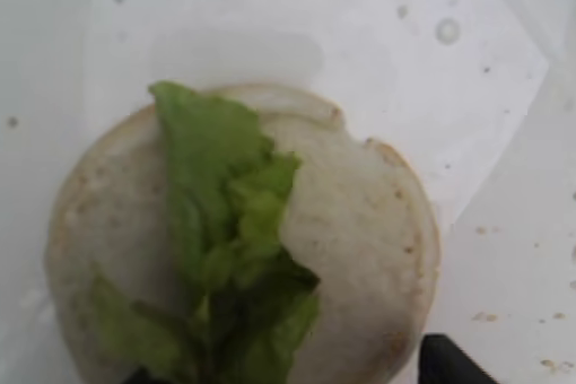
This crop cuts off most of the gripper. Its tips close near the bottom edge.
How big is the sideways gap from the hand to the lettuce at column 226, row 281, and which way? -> left: 1.7 cm
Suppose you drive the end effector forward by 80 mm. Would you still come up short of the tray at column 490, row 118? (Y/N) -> N
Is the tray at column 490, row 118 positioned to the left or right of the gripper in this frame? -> right
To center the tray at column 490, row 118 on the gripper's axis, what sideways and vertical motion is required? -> right: 4.5 cm / up: 4.8 cm
